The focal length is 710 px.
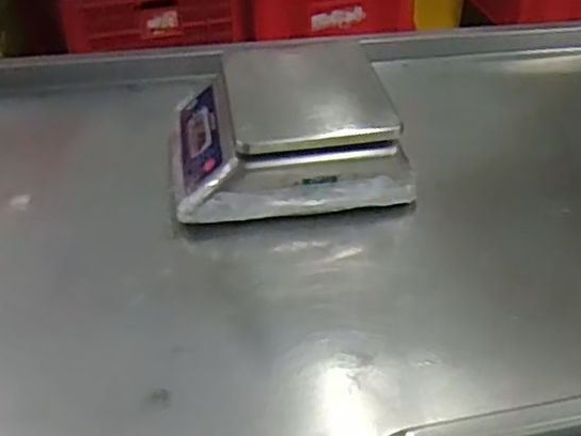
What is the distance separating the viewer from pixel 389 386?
635mm

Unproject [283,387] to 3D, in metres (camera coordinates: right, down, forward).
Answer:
(-0.006, 0.150, 0.631)

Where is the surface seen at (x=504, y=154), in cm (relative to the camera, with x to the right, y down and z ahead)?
(29.4, -8.7, 97.1)

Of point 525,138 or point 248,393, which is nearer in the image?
point 248,393

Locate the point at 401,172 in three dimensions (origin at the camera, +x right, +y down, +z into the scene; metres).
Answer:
(0.129, -0.053, 0.827)

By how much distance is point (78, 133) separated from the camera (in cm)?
119.4

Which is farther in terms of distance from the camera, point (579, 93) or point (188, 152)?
point (579, 93)

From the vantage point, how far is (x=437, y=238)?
0.812 meters

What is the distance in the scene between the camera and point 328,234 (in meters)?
0.834

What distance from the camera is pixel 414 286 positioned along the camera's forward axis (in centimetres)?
75.4

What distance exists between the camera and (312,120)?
0.818m

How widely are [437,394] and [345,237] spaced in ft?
0.825

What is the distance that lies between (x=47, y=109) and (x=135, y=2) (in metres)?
0.900

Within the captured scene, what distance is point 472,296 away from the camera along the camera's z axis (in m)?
0.732

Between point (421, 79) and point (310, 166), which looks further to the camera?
point (421, 79)

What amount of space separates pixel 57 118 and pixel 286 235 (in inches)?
21.44

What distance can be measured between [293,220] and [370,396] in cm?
28.1

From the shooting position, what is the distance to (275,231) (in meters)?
0.835

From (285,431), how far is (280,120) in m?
0.364

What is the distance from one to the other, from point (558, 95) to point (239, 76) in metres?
0.498

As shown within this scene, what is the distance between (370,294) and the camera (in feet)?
2.455

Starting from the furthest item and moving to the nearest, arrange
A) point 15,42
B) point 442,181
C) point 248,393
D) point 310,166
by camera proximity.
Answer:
point 15,42, point 442,181, point 310,166, point 248,393

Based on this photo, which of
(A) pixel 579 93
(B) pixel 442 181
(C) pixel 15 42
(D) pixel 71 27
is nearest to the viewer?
(B) pixel 442 181
